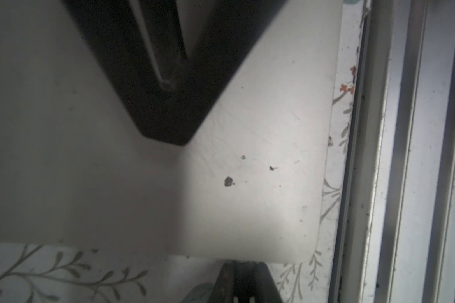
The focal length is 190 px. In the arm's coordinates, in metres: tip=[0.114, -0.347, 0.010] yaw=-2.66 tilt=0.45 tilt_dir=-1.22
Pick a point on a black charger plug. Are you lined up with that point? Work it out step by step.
Black charger plug: pixel (243, 302)
Spot straight below the gripper: (250, 272)
Gap right in the picture: about -0.005 m
Gap up in the picture: about 0.006 m (measured parallel to the ground, though from here the point appears below the landing spot)
Picture right, in the arm's axes = (cos(yaw), sin(yaw)) = (cos(-2.66), sin(-2.66)) = (-0.886, -0.463)
Picture up, in the arm's axes = (-sin(yaw), cos(yaw)) = (0.463, -0.886)
Move = gap right * picture right + gap up * picture up = -0.005 * (-0.886, -0.463) + 0.006 * (0.463, -0.886) = (0.007, -0.003) m
Target = tip + move = (0.114, -0.347) + (0.007, -0.003) = (0.121, -0.350) m
Distance to move = sqrt(0.007^2 + (-0.003)^2) = 0.008 m
Lined up (within 0.02 m)? 0.008 < 0.02, so yes
